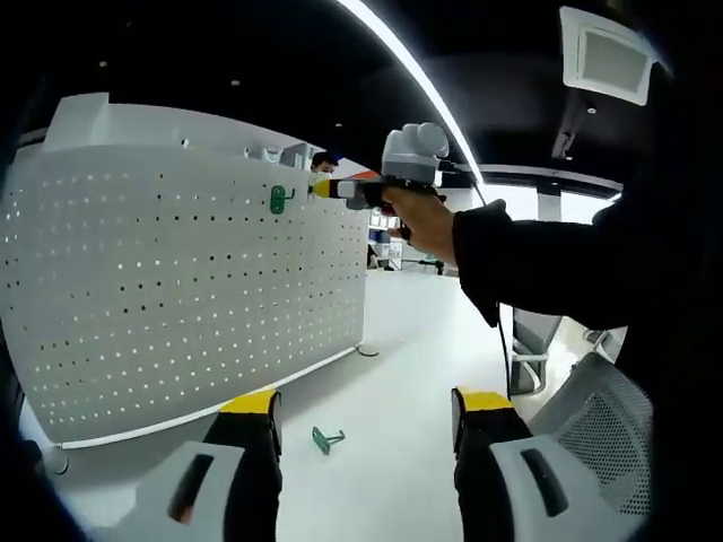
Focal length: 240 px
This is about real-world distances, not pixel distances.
Quick check: how far is the spot at (458, 151) from the spot at (511, 433)? Round it.
=> 504 cm
Checking: how far is the white table at pixel (384, 451) from my camera right now? Round it.
=> 25 cm
Tell me how far into the scene the spot at (209, 139) sits, measured from the camera. Round it.
=> 198 cm
Looking at this photo, what's the depth of the spot at (458, 151)? Round it.
=> 398 cm
Is the mounting plate at pixel (170, 282) nearer to the point the photo was taken from than the spot at (337, 271)? Reply YES or NO.
=> YES
I'd like the distance from the camera to the spot at (511, 433). Round it.
=> 6 cm
